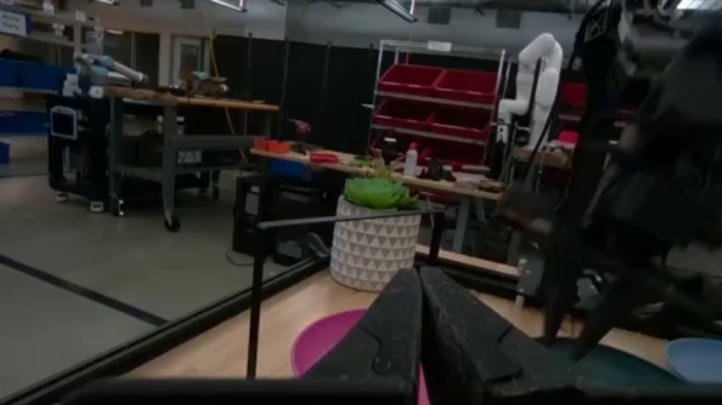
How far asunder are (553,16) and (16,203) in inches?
187.07

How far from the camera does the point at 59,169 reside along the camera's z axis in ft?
11.520

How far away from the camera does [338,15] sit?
472.3 cm

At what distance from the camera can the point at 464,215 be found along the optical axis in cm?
271.0

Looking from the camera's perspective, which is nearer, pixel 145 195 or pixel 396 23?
pixel 145 195

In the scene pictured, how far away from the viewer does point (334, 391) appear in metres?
0.034

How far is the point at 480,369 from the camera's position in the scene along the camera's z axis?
61 mm

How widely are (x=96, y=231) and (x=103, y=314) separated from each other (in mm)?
1211

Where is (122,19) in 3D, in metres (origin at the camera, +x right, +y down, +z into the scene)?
(-2.497, -1.923, 4.994)

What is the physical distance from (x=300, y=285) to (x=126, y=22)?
5.311m

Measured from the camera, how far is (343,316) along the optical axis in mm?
415

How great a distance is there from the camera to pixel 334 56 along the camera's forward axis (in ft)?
13.525

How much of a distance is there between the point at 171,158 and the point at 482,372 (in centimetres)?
350.0

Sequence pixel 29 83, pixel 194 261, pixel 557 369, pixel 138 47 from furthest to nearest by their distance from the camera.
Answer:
pixel 138 47 → pixel 29 83 → pixel 194 261 → pixel 557 369

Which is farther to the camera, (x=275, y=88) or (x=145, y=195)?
(x=275, y=88)

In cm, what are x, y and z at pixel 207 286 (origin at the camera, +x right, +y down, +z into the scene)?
(-81.9, 45.3, 250.4)

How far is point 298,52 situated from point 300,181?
1804 millimetres

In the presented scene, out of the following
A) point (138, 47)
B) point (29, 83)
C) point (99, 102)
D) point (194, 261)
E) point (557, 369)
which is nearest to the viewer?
point (557, 369)

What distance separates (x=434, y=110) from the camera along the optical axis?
3558mm

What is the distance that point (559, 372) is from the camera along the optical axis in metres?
0.058

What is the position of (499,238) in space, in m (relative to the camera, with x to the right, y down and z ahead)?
(0.821, 0.213, 2.711)

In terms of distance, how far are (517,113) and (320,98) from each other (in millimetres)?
2173

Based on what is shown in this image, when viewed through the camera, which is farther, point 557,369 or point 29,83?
point 29,83
